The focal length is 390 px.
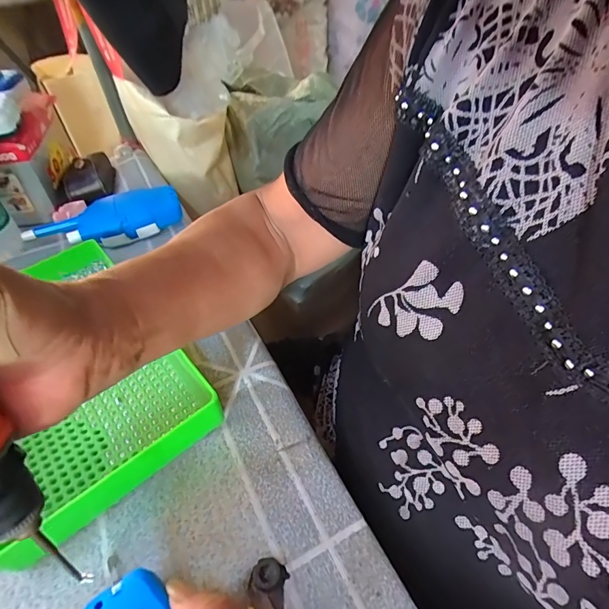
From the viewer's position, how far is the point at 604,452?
14.3 cm

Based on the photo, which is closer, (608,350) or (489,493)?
(608,350)

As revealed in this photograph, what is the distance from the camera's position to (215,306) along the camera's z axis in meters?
0.249

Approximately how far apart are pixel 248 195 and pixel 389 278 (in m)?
0.164

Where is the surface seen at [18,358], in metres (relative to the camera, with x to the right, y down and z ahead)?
(-0.097, 0.018, 0.133)

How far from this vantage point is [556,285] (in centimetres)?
15.9

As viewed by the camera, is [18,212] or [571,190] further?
[18,212]

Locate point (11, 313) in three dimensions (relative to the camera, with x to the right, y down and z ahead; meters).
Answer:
(-0.094, 0.003, 0.126)

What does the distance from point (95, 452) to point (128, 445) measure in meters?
0.021

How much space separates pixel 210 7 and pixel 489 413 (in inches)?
47.36

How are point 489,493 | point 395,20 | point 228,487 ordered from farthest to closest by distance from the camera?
point 228,487 > point 395,20 > point 489,493

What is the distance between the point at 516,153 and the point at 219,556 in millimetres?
258

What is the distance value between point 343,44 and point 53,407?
1.621 m

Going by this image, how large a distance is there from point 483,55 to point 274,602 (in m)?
0.289

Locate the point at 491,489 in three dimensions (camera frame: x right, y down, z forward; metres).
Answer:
(0.084, 0.083, 0.176)

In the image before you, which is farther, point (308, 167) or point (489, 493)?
point (308, 167)

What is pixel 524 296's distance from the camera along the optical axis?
16.9 centimetres

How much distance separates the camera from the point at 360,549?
22.6 centimetres

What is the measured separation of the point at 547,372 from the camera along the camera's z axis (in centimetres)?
16.2

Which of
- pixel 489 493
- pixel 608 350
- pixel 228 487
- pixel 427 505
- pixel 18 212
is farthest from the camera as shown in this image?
pixel 18 212

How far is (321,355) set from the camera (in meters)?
0.464

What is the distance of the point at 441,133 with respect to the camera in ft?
0.597

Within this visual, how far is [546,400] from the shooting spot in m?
0.158
